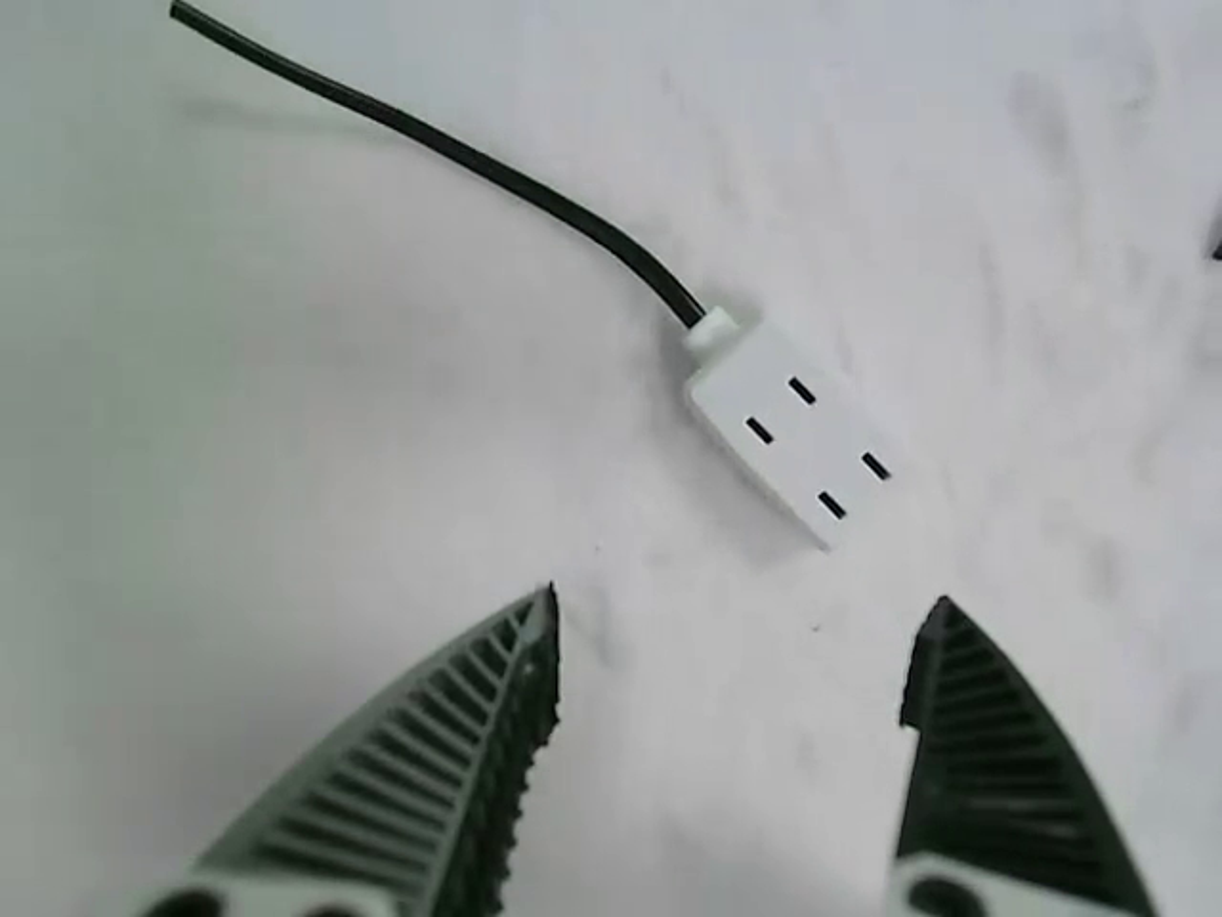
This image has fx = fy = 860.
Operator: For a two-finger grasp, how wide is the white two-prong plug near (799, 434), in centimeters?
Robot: 2.7 cm
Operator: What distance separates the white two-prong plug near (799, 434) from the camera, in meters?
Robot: 0.188 m
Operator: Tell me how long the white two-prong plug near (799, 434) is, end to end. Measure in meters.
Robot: 0.055 m
